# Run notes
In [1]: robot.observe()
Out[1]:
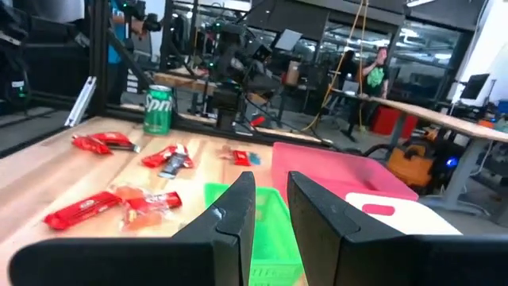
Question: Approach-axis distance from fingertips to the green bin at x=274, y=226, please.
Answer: 20.7 cm

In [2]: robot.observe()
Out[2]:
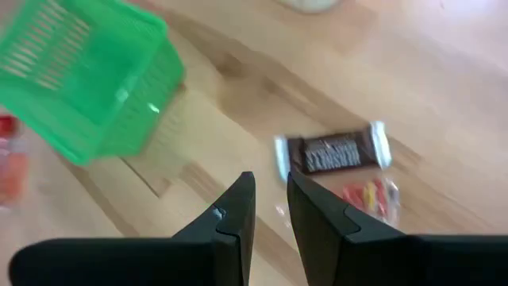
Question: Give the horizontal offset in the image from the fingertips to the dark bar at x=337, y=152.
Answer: 4.7 cm right

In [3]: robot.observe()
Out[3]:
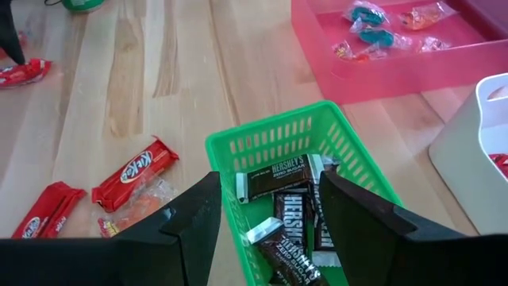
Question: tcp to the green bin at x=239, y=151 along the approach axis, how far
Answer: 10.8 cm

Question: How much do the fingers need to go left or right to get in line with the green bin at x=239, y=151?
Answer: 2.2 cm left

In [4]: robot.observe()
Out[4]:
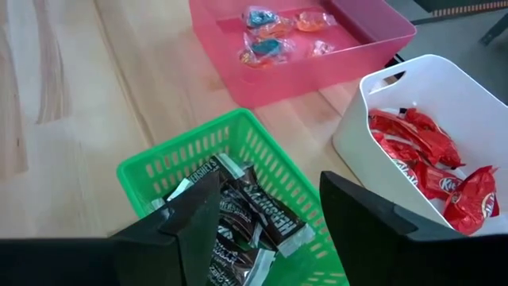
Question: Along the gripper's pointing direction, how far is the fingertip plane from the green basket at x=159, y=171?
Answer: 8.5 cm

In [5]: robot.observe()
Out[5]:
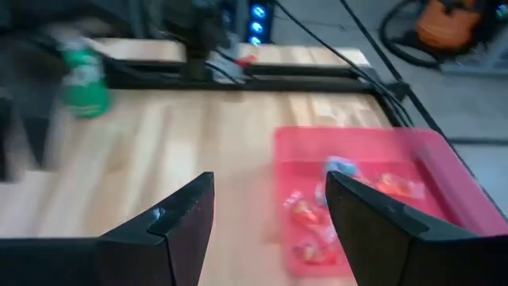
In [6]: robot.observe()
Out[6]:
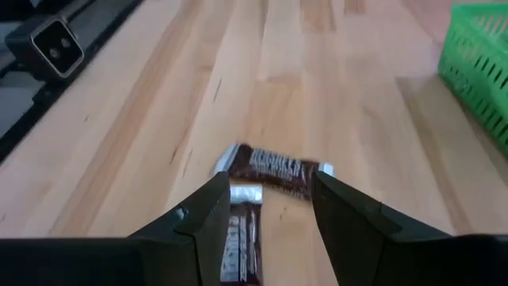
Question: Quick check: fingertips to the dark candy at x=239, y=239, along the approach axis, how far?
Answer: 2.2 cm

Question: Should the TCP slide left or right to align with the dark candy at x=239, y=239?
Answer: left

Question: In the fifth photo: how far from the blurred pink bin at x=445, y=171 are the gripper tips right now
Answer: 37.2 cm

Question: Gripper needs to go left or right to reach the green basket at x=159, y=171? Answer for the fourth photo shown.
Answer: left

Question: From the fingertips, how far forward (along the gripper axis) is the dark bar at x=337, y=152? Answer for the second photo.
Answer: 6.6 cm

